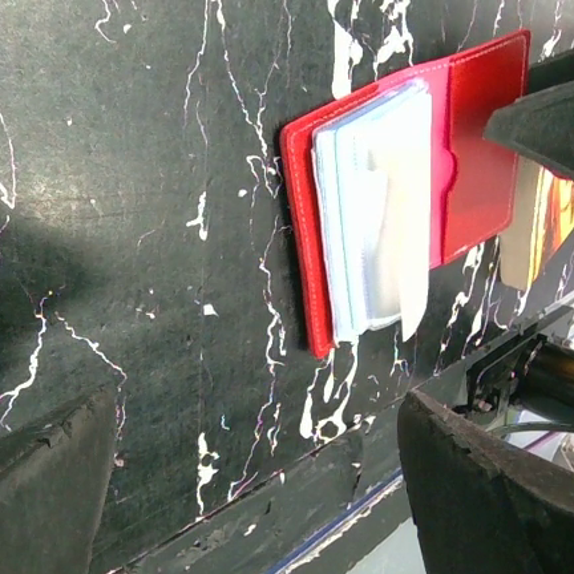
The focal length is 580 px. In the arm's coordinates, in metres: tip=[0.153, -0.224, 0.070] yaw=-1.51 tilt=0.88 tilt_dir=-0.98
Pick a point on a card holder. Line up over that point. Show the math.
Card holder: pixel (475, 80)
Where the gripper would land: (128, 324)
Offset right in the image ≈ 0.184 m
Offset up in the image ≈ 0.065 m
Image right, in the arm's axes = (cos(yaw), sin(yaw)) = (cos(-1.51), sin(-1.51)) = (0.061, -0.998)
Image up, in the arm's axes = (-sin(yaw), cos(yaw)) = (0.998, 0.061)
Move = offset right × image right + offset up × image up = 0.184 × (0.061, -0.998) + 0.065 × (0.998, 0.061) = (0.076, -0.180) m
Target = tip + move = (0.153, -0.224) + (0.076, -0.180) = (0.229, -0.404) m
Distance to move = √(0.076² + (-0.180)²) = 0.195 m
Already lined up (within 0.02 m)? 0.195 ≥ 0.02, so no
